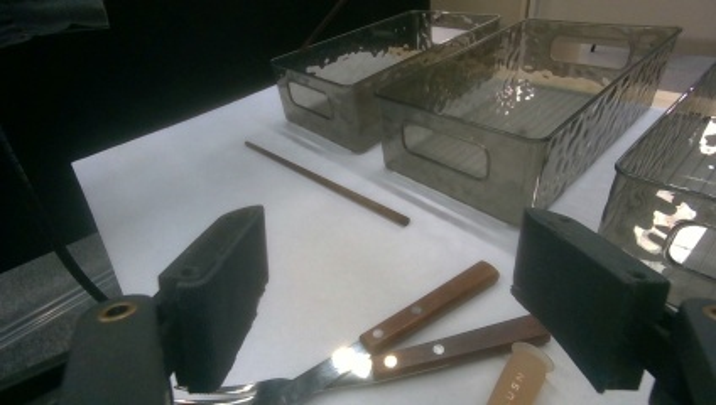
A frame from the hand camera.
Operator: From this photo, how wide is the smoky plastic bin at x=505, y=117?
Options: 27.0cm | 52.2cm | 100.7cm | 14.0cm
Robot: 27.0cm
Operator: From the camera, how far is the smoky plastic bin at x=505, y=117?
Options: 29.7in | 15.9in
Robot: 15.9in
